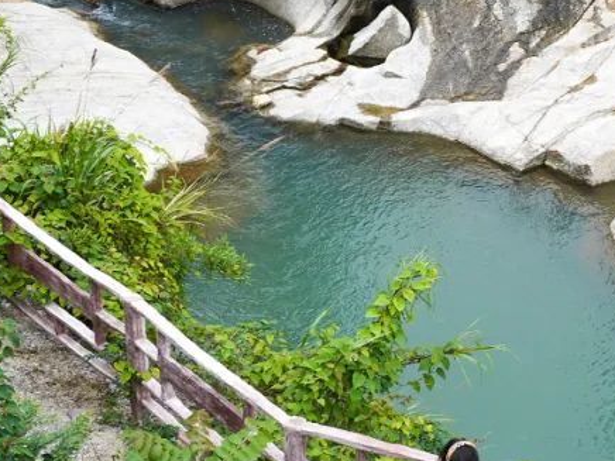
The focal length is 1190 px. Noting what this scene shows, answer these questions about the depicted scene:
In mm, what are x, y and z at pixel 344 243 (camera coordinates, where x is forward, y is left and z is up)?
(9379, -300, -99)

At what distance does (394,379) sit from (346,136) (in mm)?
4914

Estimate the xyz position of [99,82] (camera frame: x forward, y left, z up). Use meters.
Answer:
(10.49, 1.77, 1.28)

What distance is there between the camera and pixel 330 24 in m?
11.5

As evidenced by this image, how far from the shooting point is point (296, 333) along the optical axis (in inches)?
335

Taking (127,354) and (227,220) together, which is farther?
(227,220)

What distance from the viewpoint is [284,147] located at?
10396 millimetres

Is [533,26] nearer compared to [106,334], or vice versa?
[106,334]

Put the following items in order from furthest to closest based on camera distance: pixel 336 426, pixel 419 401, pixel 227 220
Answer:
pixel 227 220 > pixel 419 401 > pixel 336 426

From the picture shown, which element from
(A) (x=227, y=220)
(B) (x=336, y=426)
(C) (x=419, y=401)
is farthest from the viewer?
(A) (x=227, y=220)

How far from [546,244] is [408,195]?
1.26m

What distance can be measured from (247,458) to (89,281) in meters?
2.16

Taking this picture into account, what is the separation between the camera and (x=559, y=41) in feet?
35.2

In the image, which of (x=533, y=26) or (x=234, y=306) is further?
(x=533, y=26)

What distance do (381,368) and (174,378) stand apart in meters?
1.01

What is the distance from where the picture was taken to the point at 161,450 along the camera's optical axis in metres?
4.34

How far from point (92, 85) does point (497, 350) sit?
432 cm

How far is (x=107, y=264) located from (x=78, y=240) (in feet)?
0.84

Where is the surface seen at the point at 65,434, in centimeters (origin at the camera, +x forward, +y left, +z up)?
(505, 98, -84)

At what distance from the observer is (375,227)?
9527mm

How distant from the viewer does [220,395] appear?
5763mm

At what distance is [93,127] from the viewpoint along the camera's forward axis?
769cm

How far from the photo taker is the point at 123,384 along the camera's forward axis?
617cm
